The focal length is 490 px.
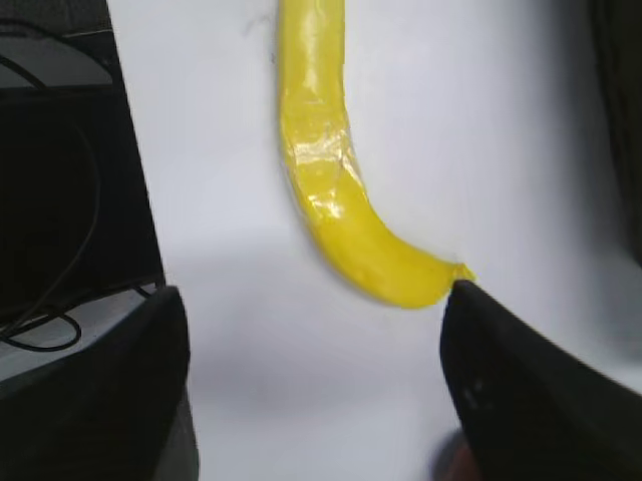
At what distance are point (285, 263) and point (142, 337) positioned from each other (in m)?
0.154

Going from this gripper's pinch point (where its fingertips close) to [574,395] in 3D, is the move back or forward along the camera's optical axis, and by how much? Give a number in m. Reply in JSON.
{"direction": "back", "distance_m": 0.048}

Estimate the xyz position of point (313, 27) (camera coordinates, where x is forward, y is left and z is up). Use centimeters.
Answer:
(22.2, 0.4, 8.8)

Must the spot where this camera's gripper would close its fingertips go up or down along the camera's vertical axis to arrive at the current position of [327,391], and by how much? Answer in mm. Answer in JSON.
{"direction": "down", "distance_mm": 61}

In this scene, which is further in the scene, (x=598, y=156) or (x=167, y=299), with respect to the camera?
(x=598, y=156)

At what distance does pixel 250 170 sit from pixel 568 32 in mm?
170

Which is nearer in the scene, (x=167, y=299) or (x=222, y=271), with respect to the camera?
(x=167, y=299)

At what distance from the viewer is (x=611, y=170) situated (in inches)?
9.65

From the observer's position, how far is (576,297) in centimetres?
24.9

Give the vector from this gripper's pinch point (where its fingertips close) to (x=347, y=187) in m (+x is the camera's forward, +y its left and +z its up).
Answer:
(0.105, -0.012, 0.041)

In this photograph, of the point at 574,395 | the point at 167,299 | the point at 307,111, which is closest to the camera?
the point at 574,395

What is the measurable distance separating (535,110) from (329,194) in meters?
0.111

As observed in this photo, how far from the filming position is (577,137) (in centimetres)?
24.4

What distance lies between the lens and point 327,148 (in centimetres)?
22.6

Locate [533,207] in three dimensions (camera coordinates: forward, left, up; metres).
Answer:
(0.247, -0.105, 0.007)

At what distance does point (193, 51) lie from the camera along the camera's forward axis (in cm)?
24.5

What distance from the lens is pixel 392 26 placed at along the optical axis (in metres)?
0.244

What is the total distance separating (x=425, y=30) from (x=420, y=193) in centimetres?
8.1

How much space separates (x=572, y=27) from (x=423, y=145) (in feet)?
0.300

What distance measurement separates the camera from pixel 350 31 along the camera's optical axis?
24.3cm

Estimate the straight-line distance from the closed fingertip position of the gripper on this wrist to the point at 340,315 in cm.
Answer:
13.1

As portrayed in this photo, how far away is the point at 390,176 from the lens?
0.810 feet

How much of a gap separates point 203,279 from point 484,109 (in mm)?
163

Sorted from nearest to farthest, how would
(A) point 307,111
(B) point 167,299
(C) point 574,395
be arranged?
1. (C) point 574,395
2. (B) point 167,299
3. (A) point 307,111

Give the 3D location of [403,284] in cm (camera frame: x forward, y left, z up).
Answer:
(22.6, -3.7, -2.8)

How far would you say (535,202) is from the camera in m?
0.246
